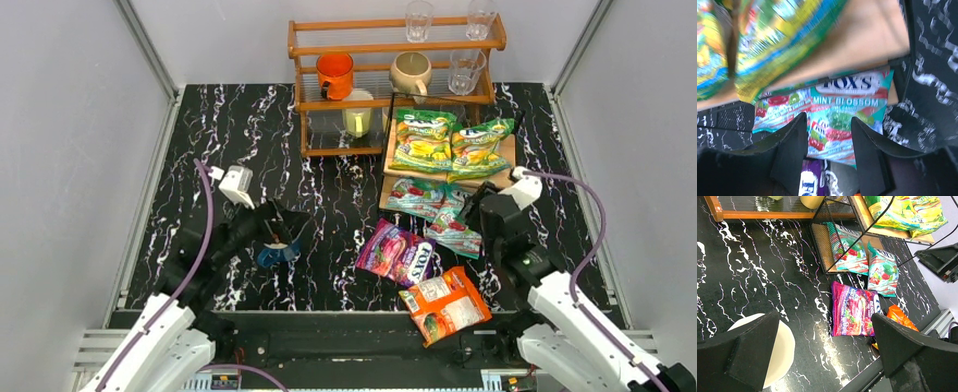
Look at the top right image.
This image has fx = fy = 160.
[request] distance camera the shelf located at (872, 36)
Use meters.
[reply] 0.119 m
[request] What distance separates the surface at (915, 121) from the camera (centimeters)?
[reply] 24.7 cm
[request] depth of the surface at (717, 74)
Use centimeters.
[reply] 12.9 cm
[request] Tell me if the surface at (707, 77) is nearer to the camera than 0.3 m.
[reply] yes
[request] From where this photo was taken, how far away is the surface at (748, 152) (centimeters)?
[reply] 6.9 cm
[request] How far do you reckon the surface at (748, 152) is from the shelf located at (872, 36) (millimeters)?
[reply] 109 mm
